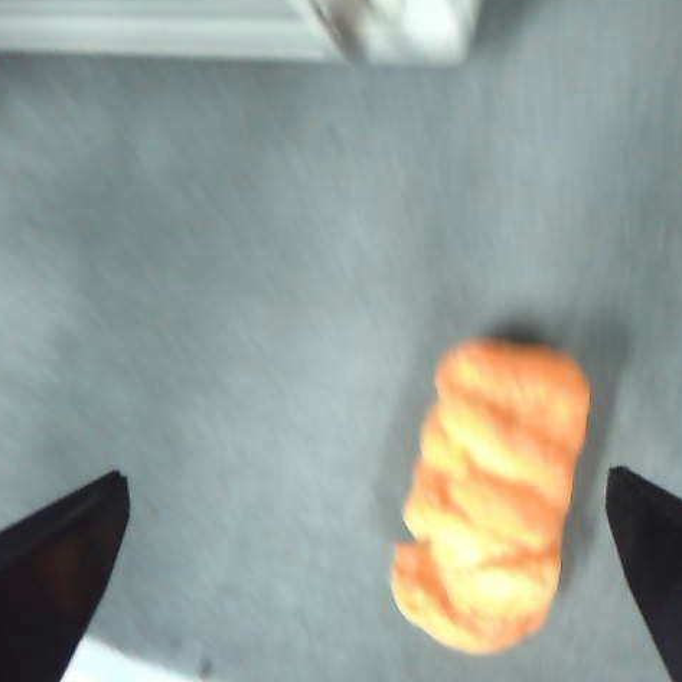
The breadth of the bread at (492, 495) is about 5.7 centimetres.
